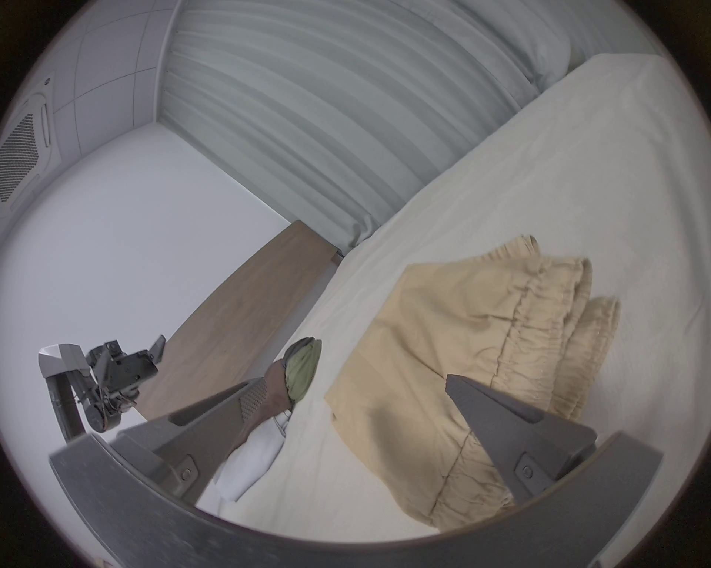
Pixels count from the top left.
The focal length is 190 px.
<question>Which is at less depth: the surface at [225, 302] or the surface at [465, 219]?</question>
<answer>surface at [465, 219]</answer>
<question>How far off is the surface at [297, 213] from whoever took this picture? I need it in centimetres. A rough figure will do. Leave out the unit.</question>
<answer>129</answer>
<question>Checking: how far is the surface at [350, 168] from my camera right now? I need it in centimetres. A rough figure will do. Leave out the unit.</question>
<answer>102</answer>
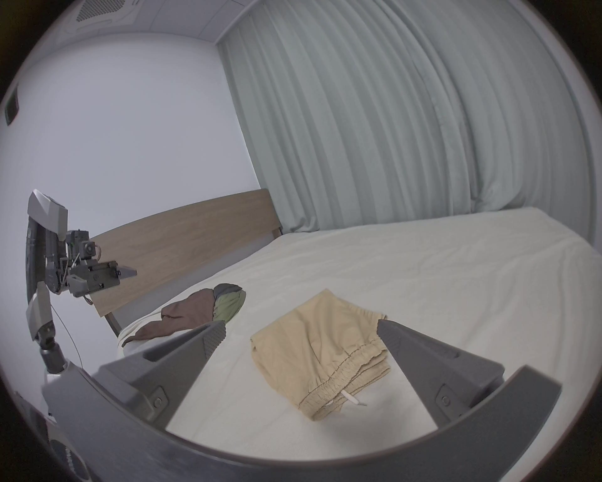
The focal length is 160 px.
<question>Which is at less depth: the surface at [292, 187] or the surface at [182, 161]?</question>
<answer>surface at [182, 161]</answer>
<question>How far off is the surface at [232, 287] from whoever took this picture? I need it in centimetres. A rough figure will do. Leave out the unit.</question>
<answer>62</answer>
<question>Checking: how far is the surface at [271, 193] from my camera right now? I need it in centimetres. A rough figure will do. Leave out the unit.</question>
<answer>143</answer>
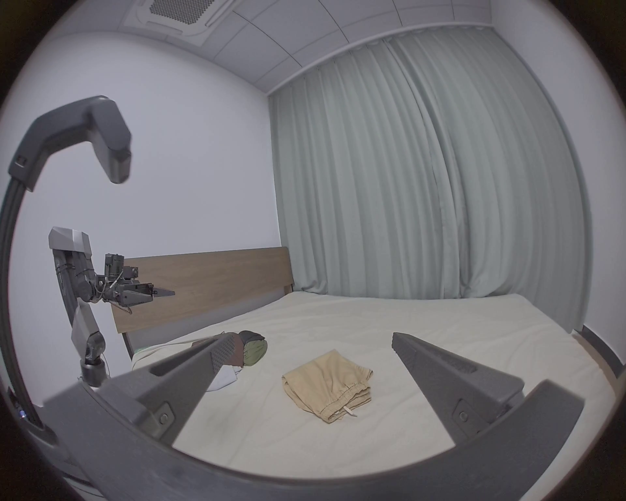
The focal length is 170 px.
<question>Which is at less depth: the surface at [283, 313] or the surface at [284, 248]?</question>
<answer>surface at [283, 313]</answer>
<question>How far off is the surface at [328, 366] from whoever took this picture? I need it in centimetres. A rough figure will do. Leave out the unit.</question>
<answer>52</answer>
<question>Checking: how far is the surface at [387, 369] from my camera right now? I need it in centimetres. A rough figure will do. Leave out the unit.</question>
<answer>50</answer>
